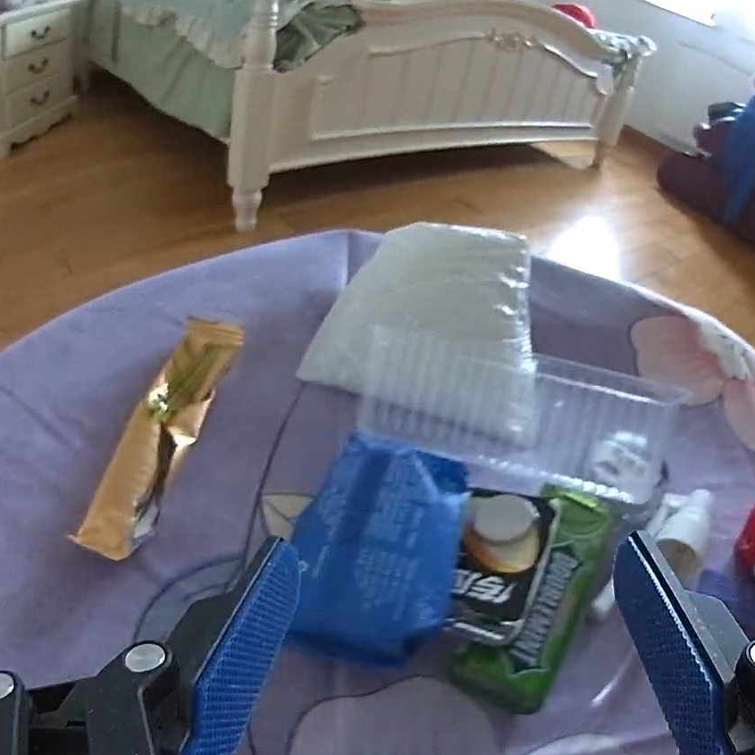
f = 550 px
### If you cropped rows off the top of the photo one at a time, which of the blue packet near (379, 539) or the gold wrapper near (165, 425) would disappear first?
the gold wrapper

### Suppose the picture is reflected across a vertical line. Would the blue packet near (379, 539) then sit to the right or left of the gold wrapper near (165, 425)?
left

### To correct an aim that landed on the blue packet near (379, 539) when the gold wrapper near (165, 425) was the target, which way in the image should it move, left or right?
left

